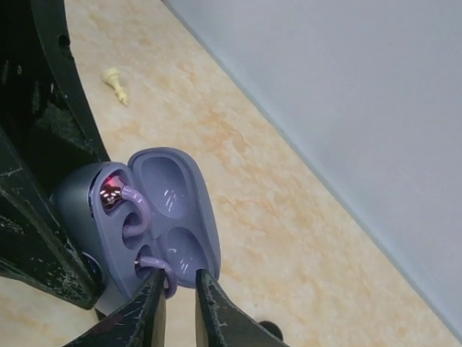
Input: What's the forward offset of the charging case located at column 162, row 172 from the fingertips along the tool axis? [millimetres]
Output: About 24mm, forward only.
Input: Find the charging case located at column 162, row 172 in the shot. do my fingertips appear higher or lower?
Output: The fingertips are lower in the shot.
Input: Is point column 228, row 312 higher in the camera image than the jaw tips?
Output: No.
